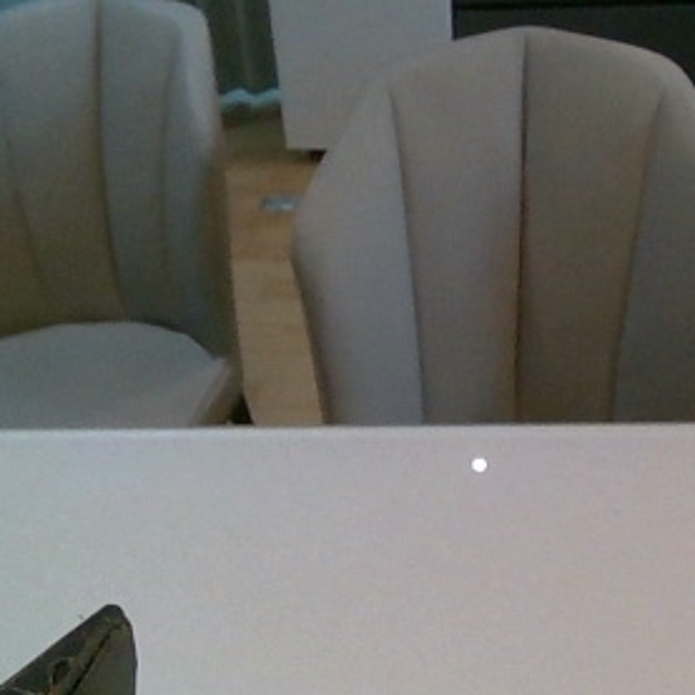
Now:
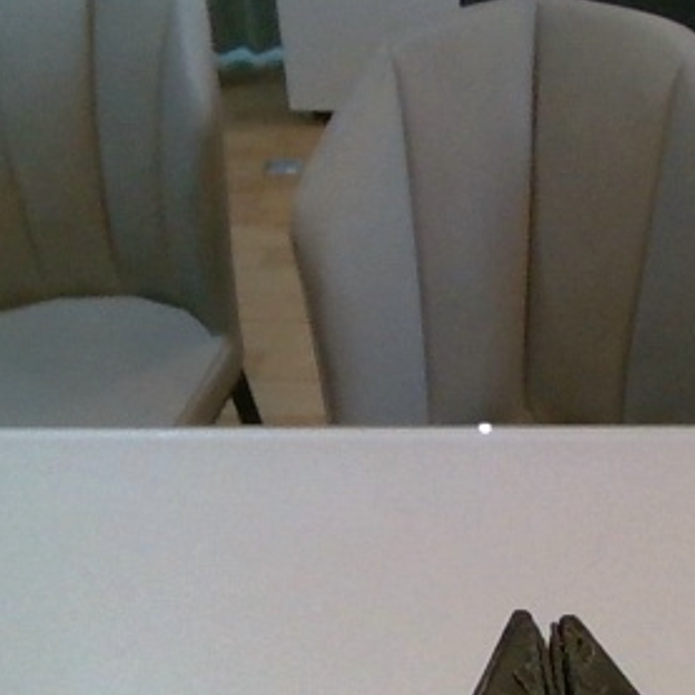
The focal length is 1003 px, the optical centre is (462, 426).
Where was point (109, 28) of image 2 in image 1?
[116, 63]
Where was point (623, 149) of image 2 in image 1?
[608, 172]
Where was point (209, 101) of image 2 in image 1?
[212, 133]
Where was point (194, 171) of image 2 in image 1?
[197, 199]
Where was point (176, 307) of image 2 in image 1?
[178, 331]
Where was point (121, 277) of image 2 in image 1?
[125, 302]
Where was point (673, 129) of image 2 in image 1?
[655, 152]
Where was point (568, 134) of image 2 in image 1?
[555, 158]
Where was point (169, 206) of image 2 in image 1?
[172, 233]
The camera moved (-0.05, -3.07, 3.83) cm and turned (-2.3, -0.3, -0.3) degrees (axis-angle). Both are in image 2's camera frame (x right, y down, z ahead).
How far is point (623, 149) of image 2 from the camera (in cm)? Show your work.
In image 1: (608, 172)
Lens distortion: small
Corrected for the turn = (608, 172) rotated by (2.3, 0.3, 0.3) degrees = (616, 129)
Parallax in y = 129 - 149 = -20 px
Pixels from centre = 129 - 426 = -297 px
Depth = (focal length · move down - pixels from centre · move ahead) / parallax = (1003 · (-3.07) - (-297) · 3.83) / (-20) = (-3079.21 - (-1137.51)) / (-20) = -1941.7 / (-20) = 97.1 cm
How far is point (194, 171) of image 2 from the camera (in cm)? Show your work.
In image 1: (197, 199)
Lens distortion: small
Corrected for the turn = (197, 199) rotated by (2.3, 0.3, 0.3) degrees = (201, 155)
Parallax in y = 155 - 171 = -16 px
Pixels from centre = 155 - 426 = -271 px
Depth = (focal length · move down - pixels from centre · move ahead) / parallax = (1003 · (-3.07) - (-271) · 3.83) / (-16) = (-3079.21 - (-1037.93)) / (-16) = -2041.28 / (-16) = 127.6 cm
